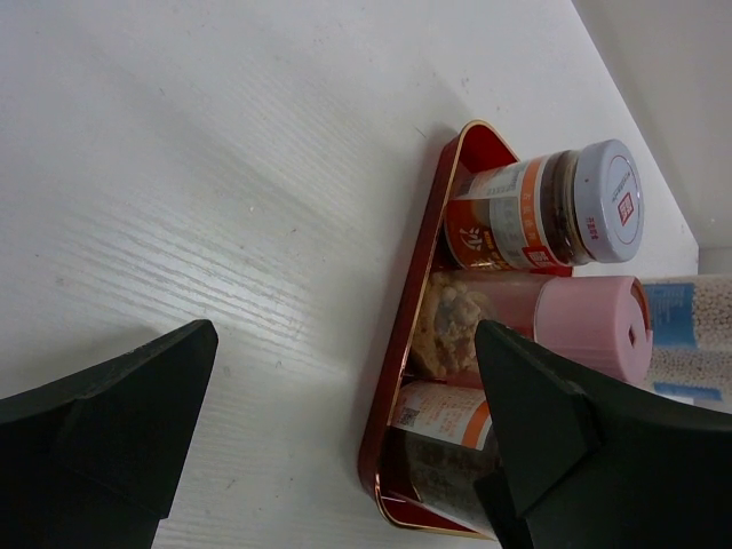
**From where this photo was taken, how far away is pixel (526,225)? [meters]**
0.228m

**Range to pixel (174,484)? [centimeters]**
12.1cm

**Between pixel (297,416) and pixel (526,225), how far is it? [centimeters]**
14.7cm

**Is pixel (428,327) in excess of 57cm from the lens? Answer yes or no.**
No

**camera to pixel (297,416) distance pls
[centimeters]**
20.2cm

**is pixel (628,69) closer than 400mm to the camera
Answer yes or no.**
No

